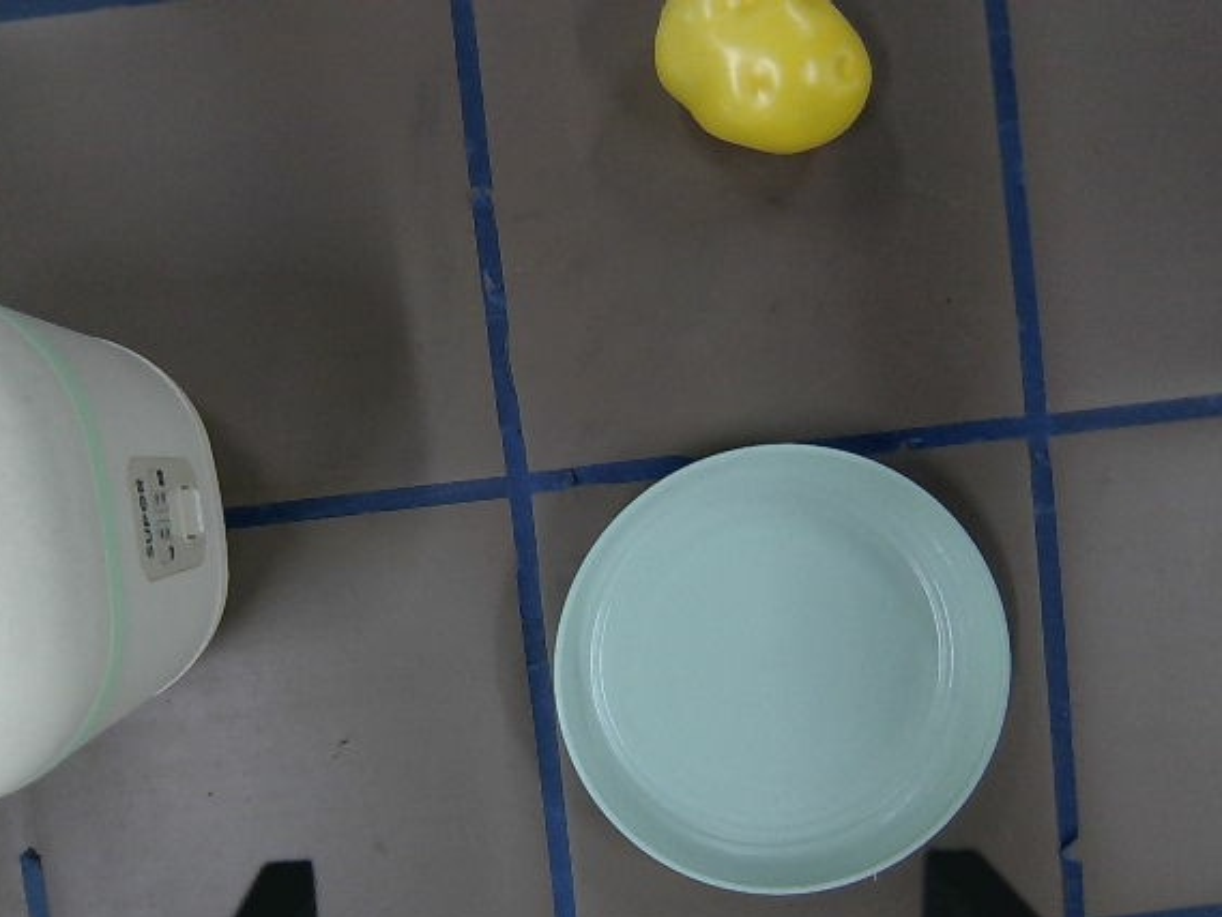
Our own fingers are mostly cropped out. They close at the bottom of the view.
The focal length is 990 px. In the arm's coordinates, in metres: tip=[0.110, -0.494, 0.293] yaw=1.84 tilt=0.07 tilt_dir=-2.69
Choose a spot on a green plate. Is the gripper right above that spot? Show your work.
Green plate: pixel (784, 660)
Going straight down, the gripper lands at: (577, 631)
Error right in the picture ~ 0.095 m
Error up in the picture ~ -0.017 m
Picture right, in the arm's axes = (cos(yaw), sin(yaw)) = (cos(1.84), sin(1.84)) = (-0.266, 0.964)
Picture up, in the arm's axes = (-sin(yaw), cos(yaw)) = (-0.964, -0.266)
Move = error right * picture right + error up * picture up = 0.095 * (-0.266, 0.964) + (-0.017) * (-0.964, -0.266) = (-0.009, 0.096) m
New position = tip + move = (0.110, -0.494) + (-0.009, 0.096) = (0.101, -0.398) m
Distance to move = sqrt((-0.009)**2 + 0.096**2) = 0.096 m
Lined up (within 0.02 m)? 0.096 >= 0.02, so no
